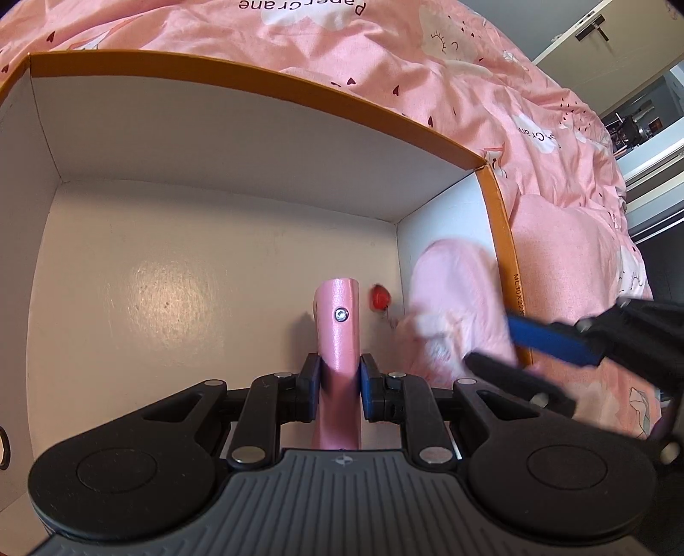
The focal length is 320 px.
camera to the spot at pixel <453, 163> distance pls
0.195 m

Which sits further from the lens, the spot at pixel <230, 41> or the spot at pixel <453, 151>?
the spot at pixel <230, 41>

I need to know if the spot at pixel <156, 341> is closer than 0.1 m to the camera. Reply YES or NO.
NO

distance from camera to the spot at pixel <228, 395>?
0.093 m

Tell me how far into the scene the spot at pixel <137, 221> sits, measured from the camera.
0.176 m

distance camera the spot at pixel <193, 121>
0.138 m

